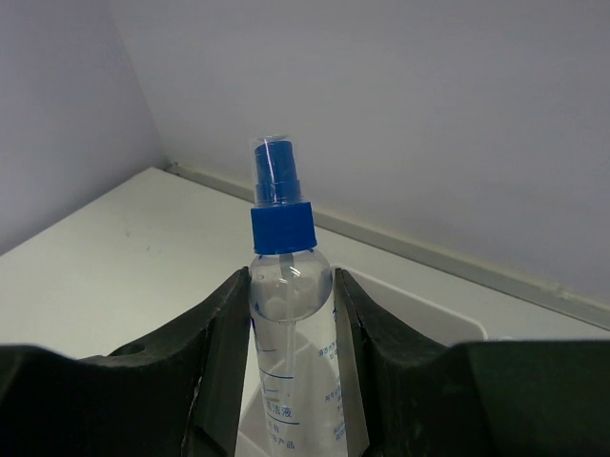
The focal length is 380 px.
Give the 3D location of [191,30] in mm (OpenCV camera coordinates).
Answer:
(-144, -250, 465)

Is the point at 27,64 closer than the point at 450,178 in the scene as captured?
No

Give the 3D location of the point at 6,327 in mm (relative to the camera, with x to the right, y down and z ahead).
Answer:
(-325, 105, 402)

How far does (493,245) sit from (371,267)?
12.6cm

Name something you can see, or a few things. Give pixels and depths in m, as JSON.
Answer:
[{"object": "blue pump cap", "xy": [283, 228], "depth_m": 0.128}]

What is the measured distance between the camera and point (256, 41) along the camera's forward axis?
41.4 centimetres

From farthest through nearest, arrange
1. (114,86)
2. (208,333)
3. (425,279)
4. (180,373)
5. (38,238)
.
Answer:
(114,86) > (38,238) > (425,279) > (208,333) > (180,373)

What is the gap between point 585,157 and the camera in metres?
0.289

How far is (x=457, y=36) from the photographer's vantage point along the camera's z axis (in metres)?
0.294

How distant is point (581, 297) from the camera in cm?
35.7

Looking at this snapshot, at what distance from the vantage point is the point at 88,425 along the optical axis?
0.144 ft

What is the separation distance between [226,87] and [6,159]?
0.309 meters

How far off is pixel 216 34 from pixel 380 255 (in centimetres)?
32.3

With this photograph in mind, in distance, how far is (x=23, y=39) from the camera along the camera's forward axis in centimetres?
47.1

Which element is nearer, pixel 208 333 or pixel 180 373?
pixel 180 373

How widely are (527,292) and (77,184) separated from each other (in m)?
0.623

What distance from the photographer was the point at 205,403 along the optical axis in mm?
79

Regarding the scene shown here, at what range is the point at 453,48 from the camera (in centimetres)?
30.0
